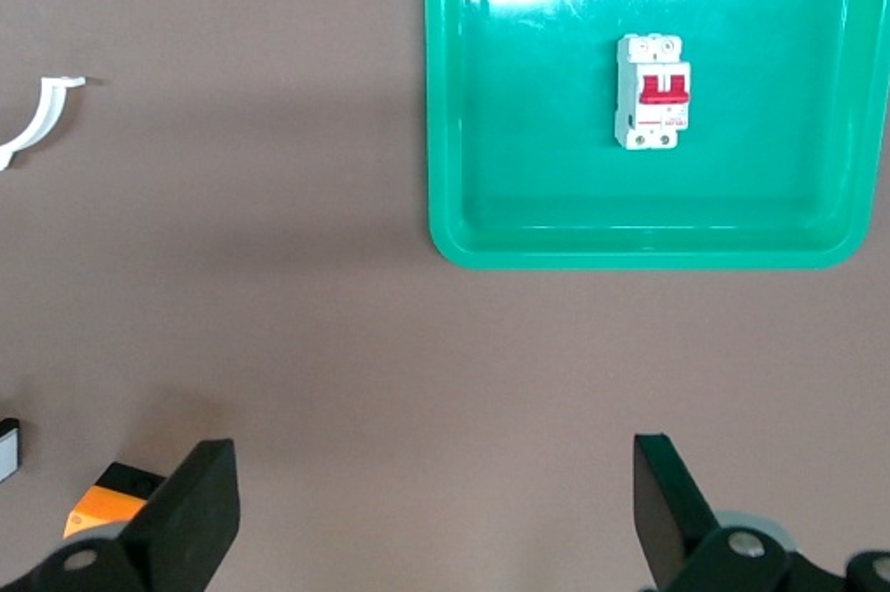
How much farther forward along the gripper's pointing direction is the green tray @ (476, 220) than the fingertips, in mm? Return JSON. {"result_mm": 370}
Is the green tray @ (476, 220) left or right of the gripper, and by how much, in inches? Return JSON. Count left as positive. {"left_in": -0.5}
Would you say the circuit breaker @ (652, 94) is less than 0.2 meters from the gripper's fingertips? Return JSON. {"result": false}
